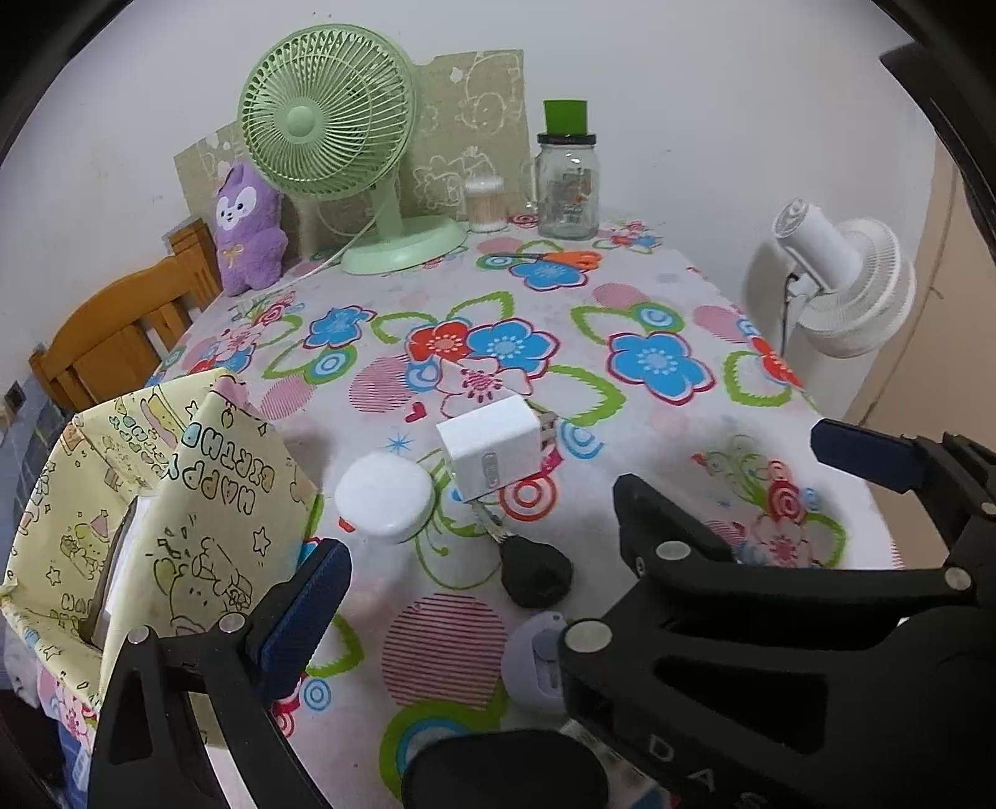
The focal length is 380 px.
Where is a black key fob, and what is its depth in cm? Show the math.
Pixel: (537, 573)
Opposite edges: (500, 572), (573, 572)
Apparent size = 573 − 500 = 73 px
Actual size ≈ 3.3 cm
Depth = focal length × actual size / apparent size = 380 × 3.3 / 73 = 17.2 cm
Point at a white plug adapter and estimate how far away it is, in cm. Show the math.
Pixel: (492, 445)
Opposite edges: (450, 464), (541, 429)
Apparent size = √((541 − 450)² + (464 − 429)²) = 97 px
Actual size ≈ 4.5 cm
Depth = focal length × actual size / apparent size = 380 × 4.5 / 97 = 17.6 cm
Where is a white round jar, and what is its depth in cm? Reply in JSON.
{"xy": [385, 495], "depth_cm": 18.3}
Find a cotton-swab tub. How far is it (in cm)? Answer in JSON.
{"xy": [484, 200], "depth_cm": 44.4}
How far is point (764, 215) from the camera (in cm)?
50.8
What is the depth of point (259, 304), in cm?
41.9
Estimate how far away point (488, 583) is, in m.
0.166
